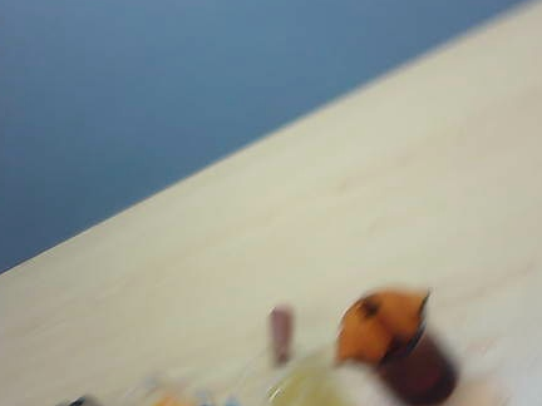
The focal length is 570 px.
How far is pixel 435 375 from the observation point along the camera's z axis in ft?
1.16

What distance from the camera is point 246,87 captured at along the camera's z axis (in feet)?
5.82

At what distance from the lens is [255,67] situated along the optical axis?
1728 millimetres

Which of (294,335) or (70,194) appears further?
(70,194)

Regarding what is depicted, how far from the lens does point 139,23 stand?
5.449 feet

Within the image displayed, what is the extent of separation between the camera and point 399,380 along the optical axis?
0.35 metres

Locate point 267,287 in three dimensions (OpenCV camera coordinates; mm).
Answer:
(-3, 81, 543)

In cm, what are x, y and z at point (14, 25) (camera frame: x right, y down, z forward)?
(-76.5, -53.0, 170.6)

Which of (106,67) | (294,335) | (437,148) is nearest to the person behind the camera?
(294,335)

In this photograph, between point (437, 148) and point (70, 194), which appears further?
point (70, 194)

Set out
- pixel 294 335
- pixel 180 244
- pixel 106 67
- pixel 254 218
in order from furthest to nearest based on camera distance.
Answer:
pixel 106 67
pixel 180 244
pixel 254 218
pixel 294 335

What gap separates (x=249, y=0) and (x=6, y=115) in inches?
37.09

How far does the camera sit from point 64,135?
6.486ft

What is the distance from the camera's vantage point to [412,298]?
1.151 ft

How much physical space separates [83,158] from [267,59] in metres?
0.78

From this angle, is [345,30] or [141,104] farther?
[141,104]

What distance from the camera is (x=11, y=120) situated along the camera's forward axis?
195.7 cm

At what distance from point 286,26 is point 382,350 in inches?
56.07

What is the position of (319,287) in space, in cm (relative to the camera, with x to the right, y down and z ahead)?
(4.2, 7.4, 50.2)

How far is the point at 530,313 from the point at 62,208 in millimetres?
2103

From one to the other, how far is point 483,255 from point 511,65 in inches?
9.85

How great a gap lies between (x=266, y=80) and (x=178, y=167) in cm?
47.2

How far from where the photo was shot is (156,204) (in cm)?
82.8
